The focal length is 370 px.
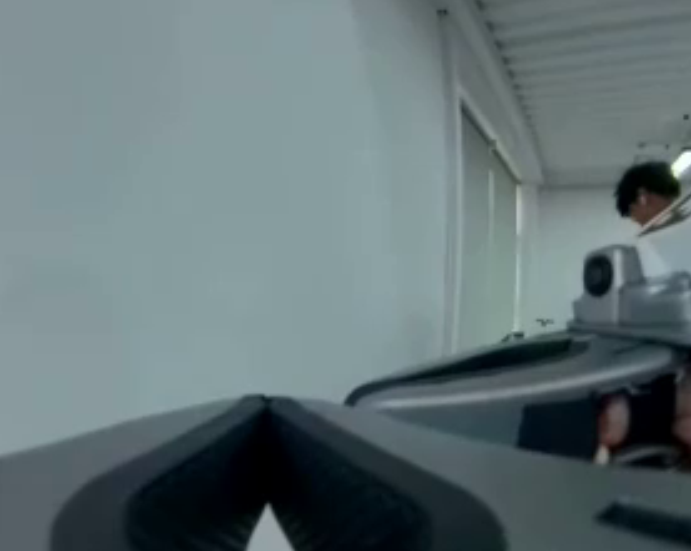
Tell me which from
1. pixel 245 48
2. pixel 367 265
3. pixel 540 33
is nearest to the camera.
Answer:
pixel 245 48

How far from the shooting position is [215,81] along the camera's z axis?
0.568m

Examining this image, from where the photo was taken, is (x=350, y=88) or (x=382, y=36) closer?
(x=350, y=88)

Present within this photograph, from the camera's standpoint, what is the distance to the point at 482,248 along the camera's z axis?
3374 mm

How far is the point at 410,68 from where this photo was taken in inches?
52.61

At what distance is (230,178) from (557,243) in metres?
5.714

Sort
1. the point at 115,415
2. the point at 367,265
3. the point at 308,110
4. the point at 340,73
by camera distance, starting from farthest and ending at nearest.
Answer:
the point at 367,265
the point at 340,73
the point at 308,110
the point at 115,415

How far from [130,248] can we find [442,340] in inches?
59.83

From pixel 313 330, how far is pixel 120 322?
1.548ft

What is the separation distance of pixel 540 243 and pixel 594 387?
599.2 centimetres

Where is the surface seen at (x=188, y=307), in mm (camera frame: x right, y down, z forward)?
(-249, 58, 571)

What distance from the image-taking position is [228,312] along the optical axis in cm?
64.8

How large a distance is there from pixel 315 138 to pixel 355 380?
2.188ft

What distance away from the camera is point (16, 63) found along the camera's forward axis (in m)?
0.297

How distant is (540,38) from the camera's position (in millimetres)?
2194

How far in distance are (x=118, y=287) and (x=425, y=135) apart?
4.381 feet

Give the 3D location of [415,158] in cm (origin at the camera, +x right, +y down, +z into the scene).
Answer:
(27.3, -43.5, 138.5)

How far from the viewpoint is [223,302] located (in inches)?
25.04

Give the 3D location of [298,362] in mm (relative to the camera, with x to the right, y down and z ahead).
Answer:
(-102, 196, 837)

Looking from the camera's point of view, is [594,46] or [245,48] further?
[594,46]

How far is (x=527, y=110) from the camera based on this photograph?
3.425 m

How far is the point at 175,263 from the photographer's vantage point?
21.34 inches
